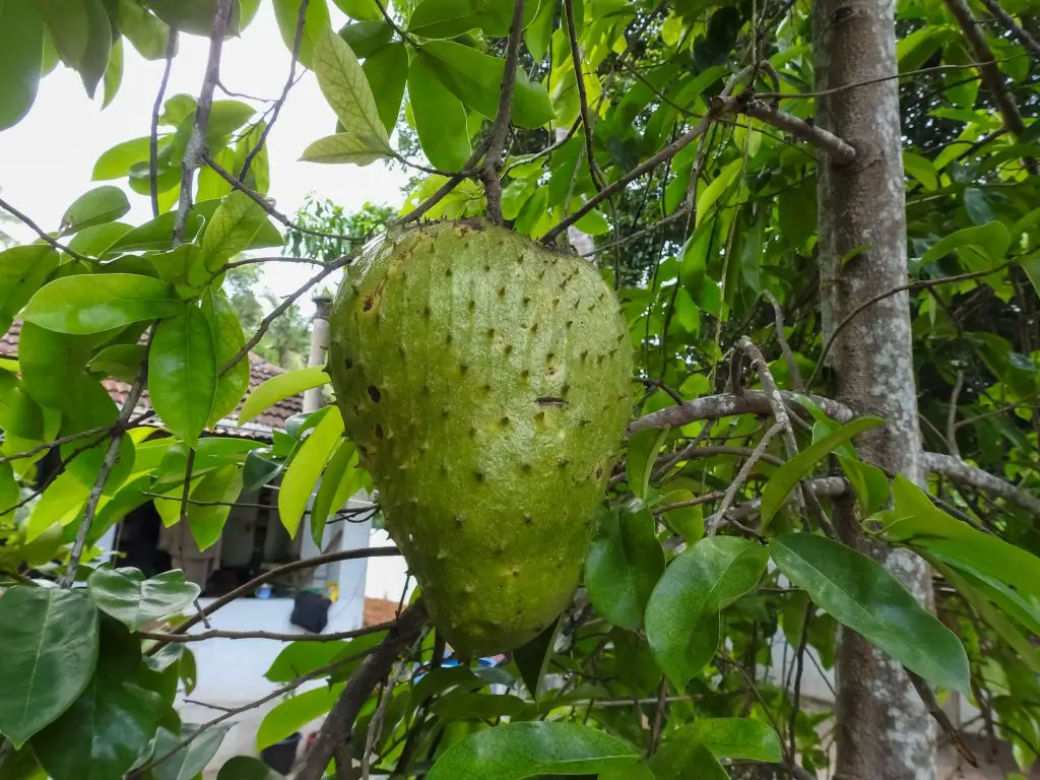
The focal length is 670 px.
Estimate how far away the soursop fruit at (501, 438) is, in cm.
41.8
